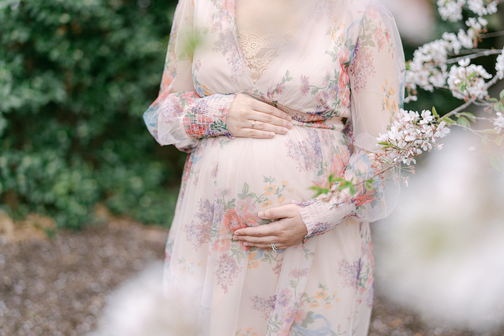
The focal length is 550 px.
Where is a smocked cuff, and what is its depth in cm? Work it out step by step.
Pixel: (325, 212)
Opposite edges: (304, 222), (354, 199)
Span in the image = sqrt((354 - 304)**2 + (222 - 199)**2) = 55 px
Actual span ~ 10.5 cm
Depth = focal length * actual span / span in the image = 550 * 10.5 / 55 = 105.0 cm
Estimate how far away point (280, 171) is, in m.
1.04
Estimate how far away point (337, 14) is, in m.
1.04
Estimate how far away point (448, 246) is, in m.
0.83
